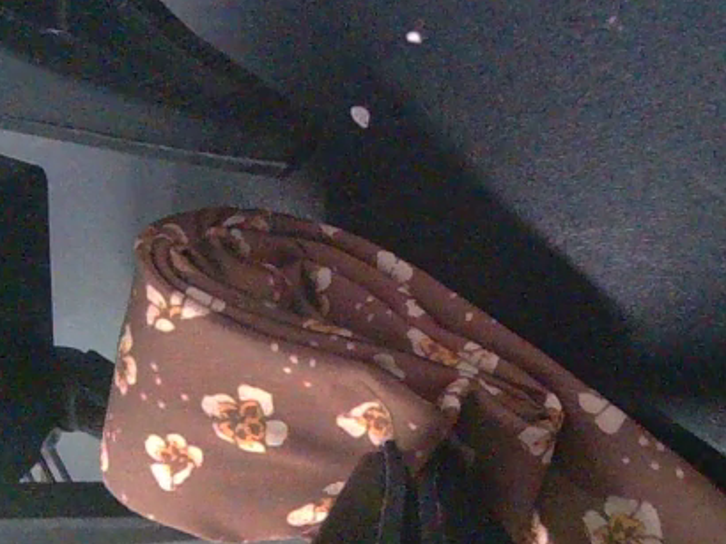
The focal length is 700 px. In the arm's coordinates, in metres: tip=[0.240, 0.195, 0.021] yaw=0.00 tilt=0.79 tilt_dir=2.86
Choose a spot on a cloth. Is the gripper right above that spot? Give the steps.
Cloth: at (287, 348)
Spot straight below the gripper: (493, 437)
Gap right in the picture ≈ -0.012 m
Gap up in the picture ≈ 0.021 m
Picture right, in the arm's axes = (cos(yaw), sin(yaw)) = (cos(0.00), sin(0.00)) = (1.000, 0.000)
Picture up, in the arm's axes = (-sin(yaw), cos(yaw)) = (0.000, 1.000)
Move = gap right × picture right + gap up × picture up = -0.012 × (1.000, 0.000) + 0.021 × (0.000, 1.000) = (-0.012, 0.021) m
New position = tip + move = (0.240, 0.195) + (-0.012, 0.021) = (0.228, 0.216) m
Length of the move = √((-0.012)² + 0.021²) = 0.024 m
Lined up (within 0.02 m)? 0.024 ≥ 0.02, so no
